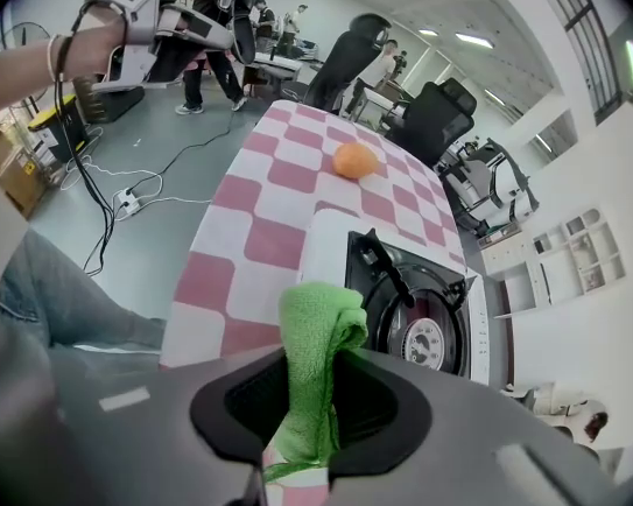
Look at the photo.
<question>How far is the spot at pixel (374, 196) from where the picture was taken? [mm] Roughly is fine. Tell me briefly.</question>
<answer>Looks like 348 mm.</answer>
<question>Estimate the distance between the camera and the spot at pixel (412, 262). [mm] Roughly is fine. Tell me briefly.</question>
<answer>About 192 mm.</answer>
<question>The spot at pixel (329, 246) and the spot at pixel (389, 217): which of them is farther from the lens? Tell me briefly.</question>
<answer>The spot at pixel (389, 217) lies farther out.</answer>
<question>What's the camera's distance to the spot at pixel (306, 114)? [mm] Roughly is fine. Tell me briefly.</question>
<answer>The camera is 400 mm from the spot at pixel (306, 114).</answer>
<question>Distance of the spot at pixel (368, 236) from the lens? [mm] Roughly is fine. Tell me briefly.</question>
<answer>Looks like 161 mm.</answer>
<question>Looking at this photo, what's the depth of the spot at pixel (178, 344)? [mm] Roughly is fine. Tell me briefly.</question>
<answer>It's 147 mm away.</answer>
<question>Distance between the spot at pixel (329, 246) and the spot at pixel (178, 344) please
[mm] Roughly is fine. Tell me briefly.</question>
<answer>Roughly 193 mm in a straight line.</answer>
